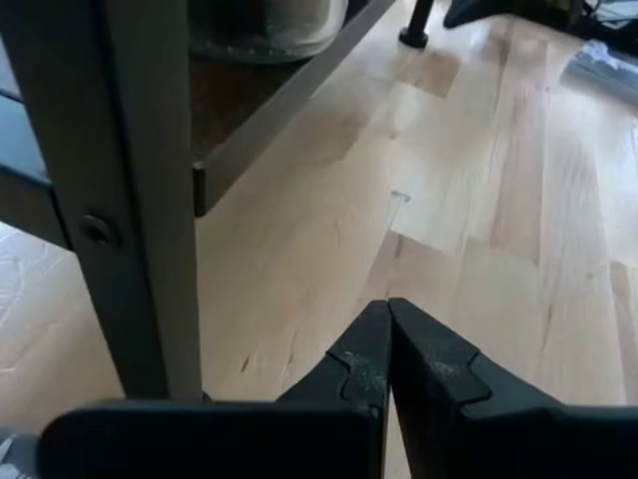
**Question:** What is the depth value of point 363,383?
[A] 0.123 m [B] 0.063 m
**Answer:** B

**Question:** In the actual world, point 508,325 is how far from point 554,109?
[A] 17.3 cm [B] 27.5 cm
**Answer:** B

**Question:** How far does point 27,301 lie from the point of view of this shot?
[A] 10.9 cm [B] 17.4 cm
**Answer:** B

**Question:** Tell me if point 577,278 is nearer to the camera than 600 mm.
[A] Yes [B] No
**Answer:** A

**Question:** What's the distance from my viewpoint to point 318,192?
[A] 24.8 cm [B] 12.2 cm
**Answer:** A

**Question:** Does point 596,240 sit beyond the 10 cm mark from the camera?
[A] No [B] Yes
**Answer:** B

